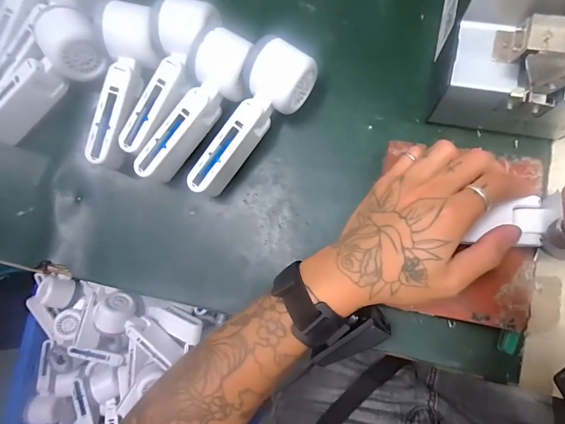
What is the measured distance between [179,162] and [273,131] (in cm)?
10.3

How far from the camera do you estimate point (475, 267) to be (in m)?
0.238

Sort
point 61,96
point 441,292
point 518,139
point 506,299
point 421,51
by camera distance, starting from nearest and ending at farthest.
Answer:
point 441,292 < point 506,299 < point 518,139 < point 421,51 < point 61,96

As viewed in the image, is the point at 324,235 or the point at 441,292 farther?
the point at 324,235

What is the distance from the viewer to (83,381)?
0.648 m

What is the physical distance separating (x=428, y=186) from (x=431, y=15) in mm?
215

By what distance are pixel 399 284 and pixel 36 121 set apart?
405 millimetres

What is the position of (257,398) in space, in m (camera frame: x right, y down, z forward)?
(-0.020, 0.150, 0.277)

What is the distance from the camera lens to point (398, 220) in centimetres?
24.3

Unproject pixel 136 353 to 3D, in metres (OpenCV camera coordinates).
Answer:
(-0.261, 0.254, 0.635)

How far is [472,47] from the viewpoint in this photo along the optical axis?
0.854 feet

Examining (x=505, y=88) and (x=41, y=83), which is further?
(x=41, y=83)

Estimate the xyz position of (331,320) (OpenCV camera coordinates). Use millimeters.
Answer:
(38, 82, 257)

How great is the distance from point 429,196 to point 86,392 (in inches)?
27.17

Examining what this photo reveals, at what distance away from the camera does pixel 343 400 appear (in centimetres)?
42.4

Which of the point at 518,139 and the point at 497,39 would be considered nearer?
the point at 497,39

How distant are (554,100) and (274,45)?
0.766ft

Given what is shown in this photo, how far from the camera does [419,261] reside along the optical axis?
0.761 feet

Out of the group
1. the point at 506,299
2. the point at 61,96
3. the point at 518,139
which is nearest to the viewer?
the point at 506,299

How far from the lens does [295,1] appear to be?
0.371 meters

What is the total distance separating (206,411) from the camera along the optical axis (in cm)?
26.8

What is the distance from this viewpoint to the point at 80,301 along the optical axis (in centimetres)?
65.5

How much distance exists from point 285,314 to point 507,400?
1.169 ft
